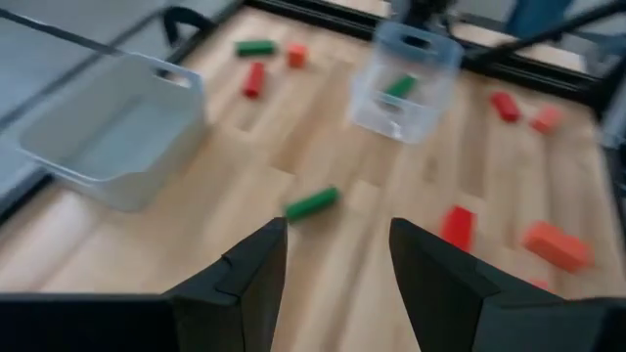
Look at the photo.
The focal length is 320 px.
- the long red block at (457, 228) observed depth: 38 cm
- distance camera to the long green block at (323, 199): 39 cm
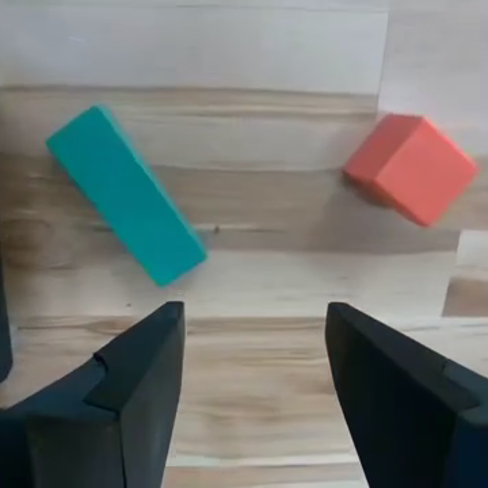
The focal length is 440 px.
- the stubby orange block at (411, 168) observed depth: 15 cm
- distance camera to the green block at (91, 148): 16 cm
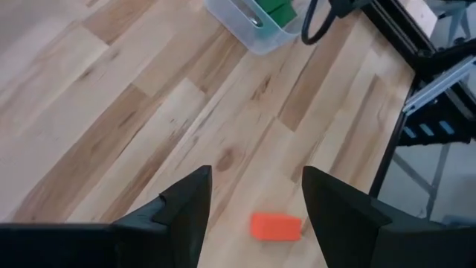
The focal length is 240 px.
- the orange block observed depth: 31 cm
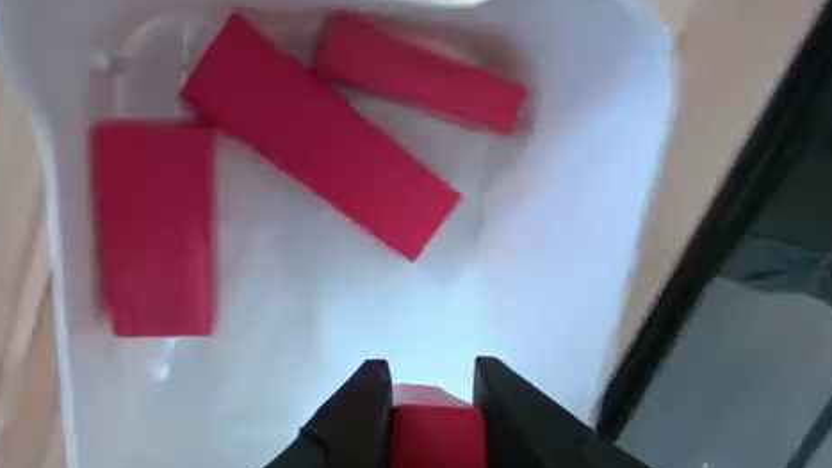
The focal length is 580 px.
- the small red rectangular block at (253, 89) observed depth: 17 cm
